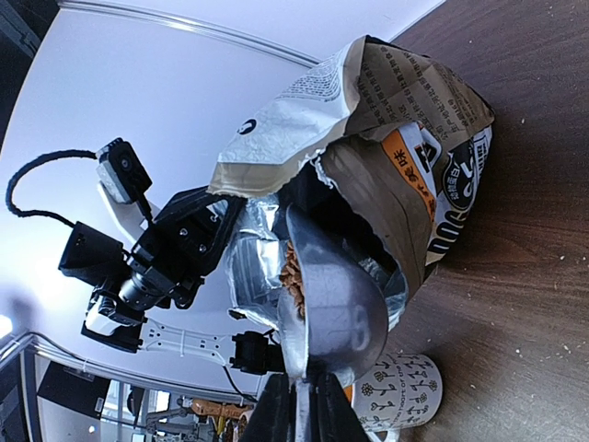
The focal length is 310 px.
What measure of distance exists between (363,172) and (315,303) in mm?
113

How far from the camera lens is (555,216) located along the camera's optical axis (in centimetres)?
21.3

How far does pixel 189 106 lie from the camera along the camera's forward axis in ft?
2.518

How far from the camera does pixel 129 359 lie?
2.419 feet

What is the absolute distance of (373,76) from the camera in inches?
8.83

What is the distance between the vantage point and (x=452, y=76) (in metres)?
0.257

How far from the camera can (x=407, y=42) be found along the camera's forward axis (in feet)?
1.769

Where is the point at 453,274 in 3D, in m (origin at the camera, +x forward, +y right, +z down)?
(0.321, 0.175, 0.063)

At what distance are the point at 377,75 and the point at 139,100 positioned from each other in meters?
0.731

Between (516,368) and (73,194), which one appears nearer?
(516,368)

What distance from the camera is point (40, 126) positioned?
0.634m

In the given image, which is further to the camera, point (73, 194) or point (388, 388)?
point (73, 194)

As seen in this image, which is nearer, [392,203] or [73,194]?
[392,203]

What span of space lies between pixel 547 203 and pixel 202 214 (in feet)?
1.027

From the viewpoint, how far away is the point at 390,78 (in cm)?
22.9

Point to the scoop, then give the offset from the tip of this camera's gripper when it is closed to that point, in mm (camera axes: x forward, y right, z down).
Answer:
(336, 304), offset (9, 11, -26)

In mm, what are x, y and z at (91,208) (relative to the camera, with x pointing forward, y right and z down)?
(691, -542, -28)

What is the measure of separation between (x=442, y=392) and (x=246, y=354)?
414mm
